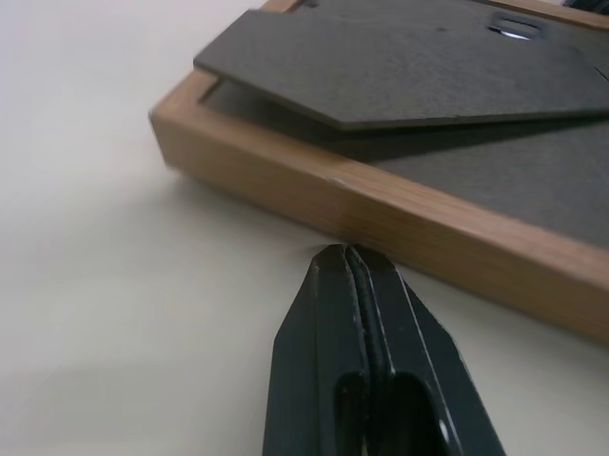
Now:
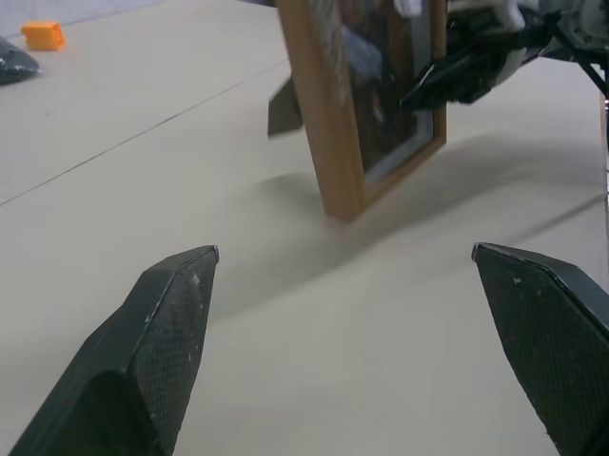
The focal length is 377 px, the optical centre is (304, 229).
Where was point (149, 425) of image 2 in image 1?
on the gripper
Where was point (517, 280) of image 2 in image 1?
on the gripper
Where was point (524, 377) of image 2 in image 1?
on the gripper
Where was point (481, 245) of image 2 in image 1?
on the gripper
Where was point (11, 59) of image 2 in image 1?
out of view
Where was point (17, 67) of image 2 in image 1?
out of view
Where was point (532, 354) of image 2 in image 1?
on the gripper
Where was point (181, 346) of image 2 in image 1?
on the gripper
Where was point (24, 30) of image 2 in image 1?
out of view
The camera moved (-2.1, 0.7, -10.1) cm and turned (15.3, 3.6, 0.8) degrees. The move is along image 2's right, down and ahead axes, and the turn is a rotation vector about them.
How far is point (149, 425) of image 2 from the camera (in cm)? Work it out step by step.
In image 1: it moves with the camera, so can't triangulate
Depth: about 6.1 cm
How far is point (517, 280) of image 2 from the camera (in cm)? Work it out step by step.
In image 1: it moves with the camera, so can't triangulate
Depth: about 8.2 cm
